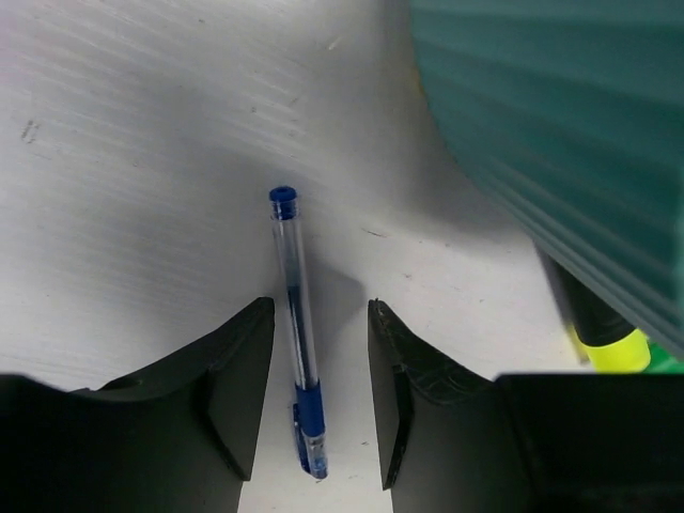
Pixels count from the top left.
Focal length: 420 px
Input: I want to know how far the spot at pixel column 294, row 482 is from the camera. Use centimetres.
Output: The camera is 21.7 centimetres from the spot at pixel column 294, row 482.
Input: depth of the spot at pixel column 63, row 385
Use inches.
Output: Roughly 6.0 inches.
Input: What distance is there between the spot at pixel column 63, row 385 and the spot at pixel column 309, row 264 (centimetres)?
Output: I'd say 10.1 centimetres.
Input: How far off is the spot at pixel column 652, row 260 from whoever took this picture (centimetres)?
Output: Its depth is about 4.4 centimetres.
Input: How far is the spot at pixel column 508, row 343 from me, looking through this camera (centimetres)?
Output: The camera is 19.5 centimetres from the spot at pixel column 508, row 343.
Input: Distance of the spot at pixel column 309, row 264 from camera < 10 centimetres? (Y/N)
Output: N
